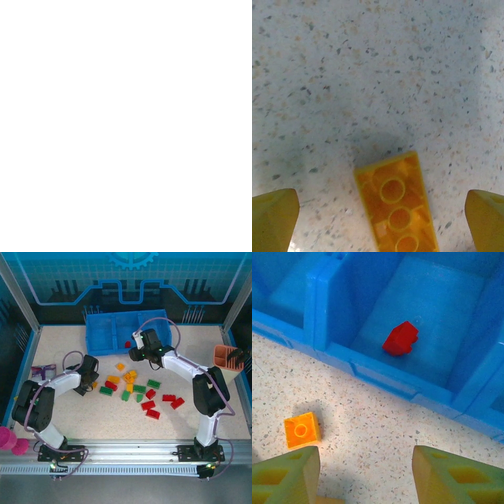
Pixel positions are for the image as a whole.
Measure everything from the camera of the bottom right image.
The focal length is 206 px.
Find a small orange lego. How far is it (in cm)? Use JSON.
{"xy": [302, 430], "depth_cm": 21.5}
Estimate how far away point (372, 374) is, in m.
0.203
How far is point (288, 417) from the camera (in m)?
0.240
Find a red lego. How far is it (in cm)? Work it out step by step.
Location: (401, 338)
Edge pixels: (392, 355), (411, 324)
Span in the image = √((411 − 392)² + (355 − 324)²) = 36 px
Real span ≈ 4.2 cm
Depth = focal length × real span ÷ span in the image = 206 × 4.2 ÷ 36 = 24.0 cm
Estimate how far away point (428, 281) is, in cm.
29.6
